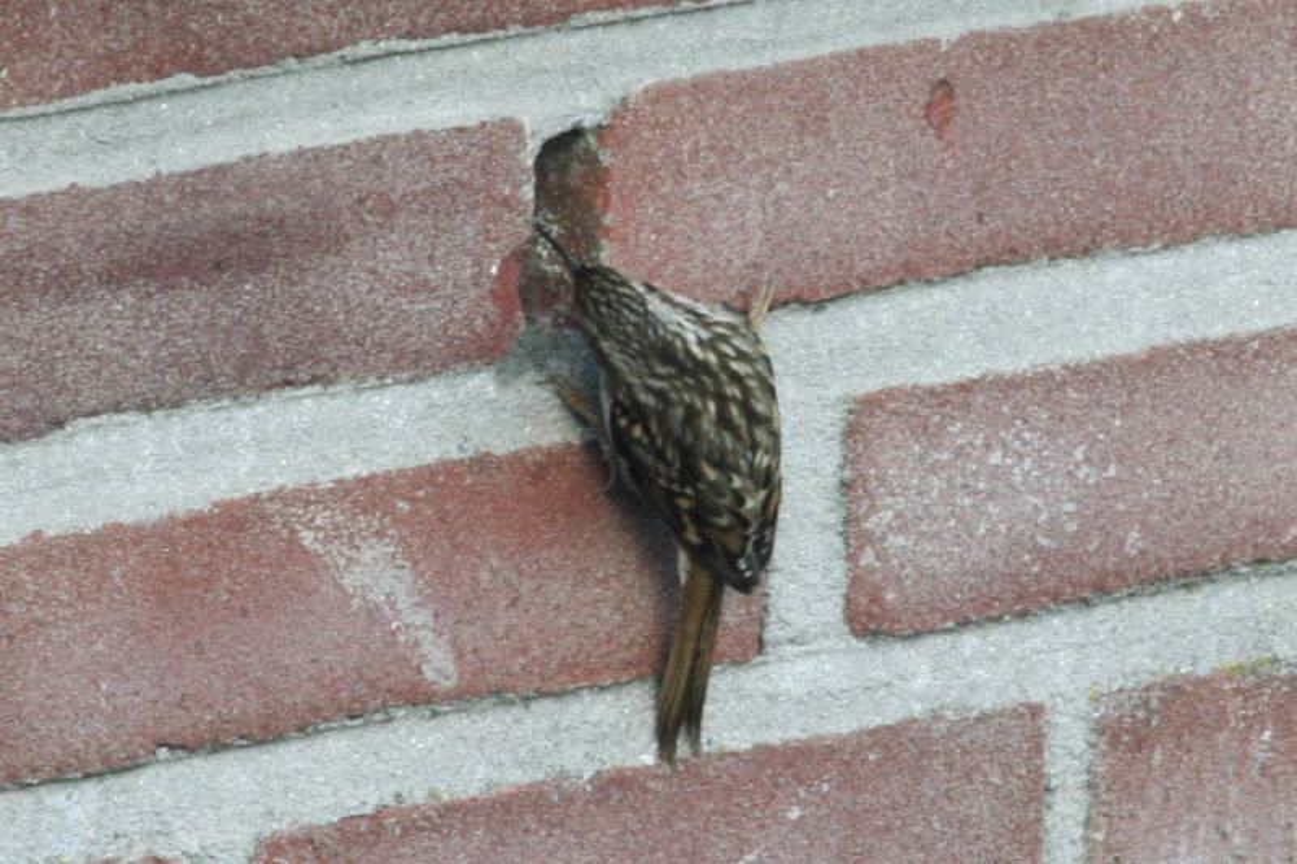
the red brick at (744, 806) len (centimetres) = 20.0
